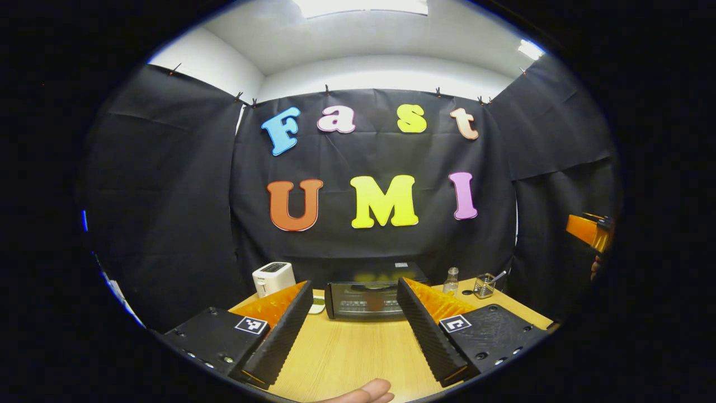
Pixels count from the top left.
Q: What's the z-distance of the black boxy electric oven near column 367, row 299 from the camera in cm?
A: The range from the camera to the black boxy electric oven near column 367, row 299 is 51.5 centimeters.
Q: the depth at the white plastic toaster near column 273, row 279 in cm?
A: The white plastic toaster near column 273, row 279 lies at roughly 59.4 centimeters from the camera.
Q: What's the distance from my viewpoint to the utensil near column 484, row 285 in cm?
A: The range from the camera to the utensil near column 484, row 285 is 50.1 centimeters.
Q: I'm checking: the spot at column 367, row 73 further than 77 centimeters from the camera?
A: Yes.
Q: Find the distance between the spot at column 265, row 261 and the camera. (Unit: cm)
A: Measured from the camera, the spot at column 265, row 261 is 87.9 centimeters away.
